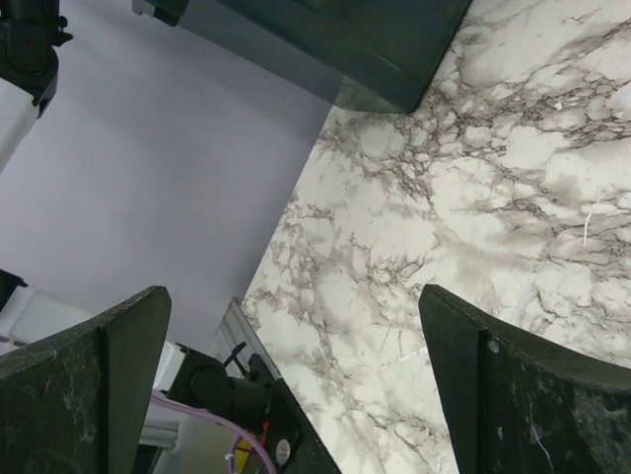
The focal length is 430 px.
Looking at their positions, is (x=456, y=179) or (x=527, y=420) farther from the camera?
(x=456, y=179)

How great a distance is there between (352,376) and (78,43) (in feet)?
2.029

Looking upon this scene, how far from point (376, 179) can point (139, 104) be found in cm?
41.0

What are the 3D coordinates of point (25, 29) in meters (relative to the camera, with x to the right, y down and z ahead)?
(-0.305, -0.218, 0.442)

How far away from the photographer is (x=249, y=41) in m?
0.518

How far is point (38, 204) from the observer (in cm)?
67.1

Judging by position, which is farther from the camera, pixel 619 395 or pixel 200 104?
pixel 200 104

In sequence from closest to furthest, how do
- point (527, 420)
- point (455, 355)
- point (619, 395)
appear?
point (619, 395) → point (527, 420) → point (455, 355)

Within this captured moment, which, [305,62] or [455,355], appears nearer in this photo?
[455,355]

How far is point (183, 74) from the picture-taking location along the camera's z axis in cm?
70.1

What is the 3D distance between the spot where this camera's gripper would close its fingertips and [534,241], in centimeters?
26.6

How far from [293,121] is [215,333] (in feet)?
1.431

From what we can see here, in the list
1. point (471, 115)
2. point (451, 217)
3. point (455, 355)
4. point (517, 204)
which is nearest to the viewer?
point (455, 355)

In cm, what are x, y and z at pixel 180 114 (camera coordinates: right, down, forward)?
(-22.6, -20.6, 71.6)

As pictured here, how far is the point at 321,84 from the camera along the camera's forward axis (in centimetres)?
58.9

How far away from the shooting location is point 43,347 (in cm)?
9.0

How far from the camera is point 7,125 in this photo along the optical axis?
1.430 feet

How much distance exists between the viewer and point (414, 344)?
1.340 feet

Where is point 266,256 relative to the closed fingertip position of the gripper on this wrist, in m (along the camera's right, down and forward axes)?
(-0.081, 0.016, 0.633)

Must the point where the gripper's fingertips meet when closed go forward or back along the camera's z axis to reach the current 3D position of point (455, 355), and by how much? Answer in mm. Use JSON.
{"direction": "back", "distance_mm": 35}

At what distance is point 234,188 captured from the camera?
0.784 metres

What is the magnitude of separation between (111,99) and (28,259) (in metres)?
0.293

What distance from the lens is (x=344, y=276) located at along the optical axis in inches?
21.56

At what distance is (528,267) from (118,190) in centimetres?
63.1

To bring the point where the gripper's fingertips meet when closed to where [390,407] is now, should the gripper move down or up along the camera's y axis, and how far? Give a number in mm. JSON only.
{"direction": "down", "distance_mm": 142}

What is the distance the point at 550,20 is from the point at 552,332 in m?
0.301

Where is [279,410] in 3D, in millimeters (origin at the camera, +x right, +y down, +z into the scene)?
(-47, 225, 552)
